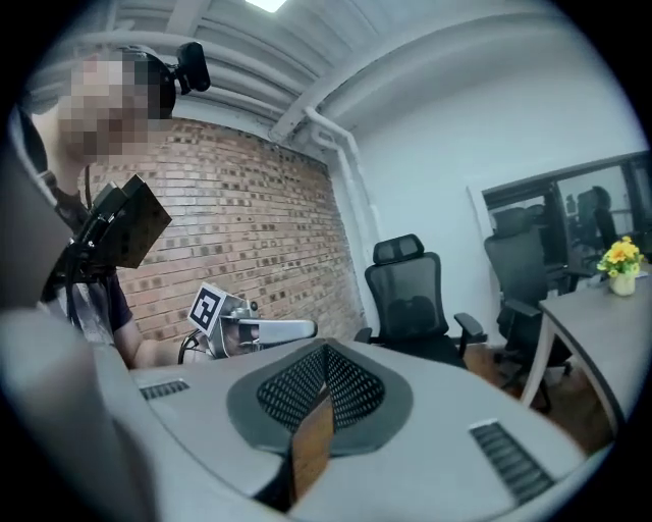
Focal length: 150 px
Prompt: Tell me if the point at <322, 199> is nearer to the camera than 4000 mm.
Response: Yes.

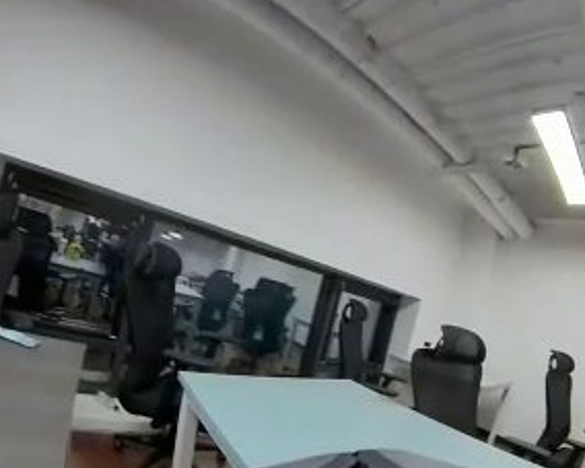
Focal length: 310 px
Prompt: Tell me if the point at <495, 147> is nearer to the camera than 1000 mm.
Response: No.

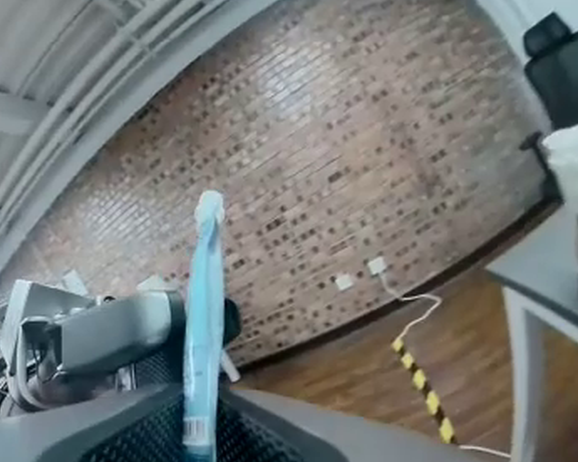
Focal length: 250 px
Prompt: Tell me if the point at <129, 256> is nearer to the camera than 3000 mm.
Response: Yes.

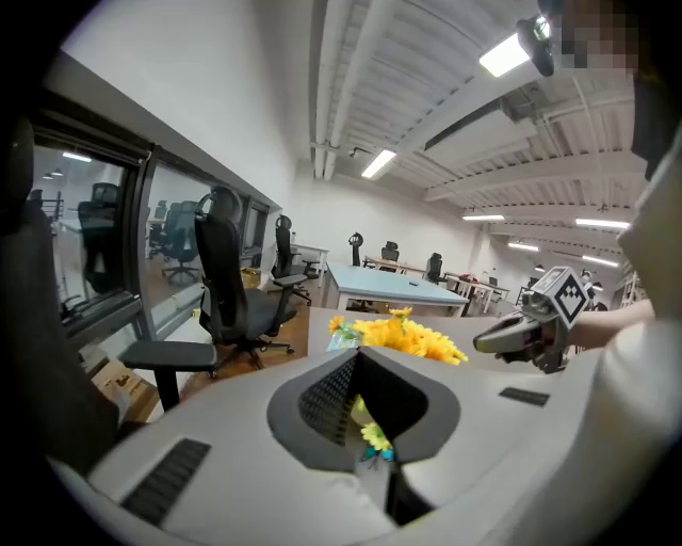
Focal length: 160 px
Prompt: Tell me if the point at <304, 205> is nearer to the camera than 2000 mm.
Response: No.

